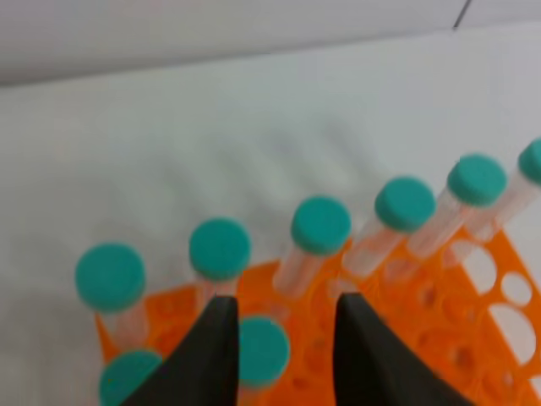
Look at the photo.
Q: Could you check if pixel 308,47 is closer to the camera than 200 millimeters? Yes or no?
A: no
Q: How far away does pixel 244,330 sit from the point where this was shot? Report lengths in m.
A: 0.160 meters
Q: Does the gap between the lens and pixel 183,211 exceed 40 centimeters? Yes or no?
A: no
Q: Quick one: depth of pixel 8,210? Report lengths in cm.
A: 29.2 centimeters
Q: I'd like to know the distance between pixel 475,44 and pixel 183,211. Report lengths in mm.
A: 297 millimeters
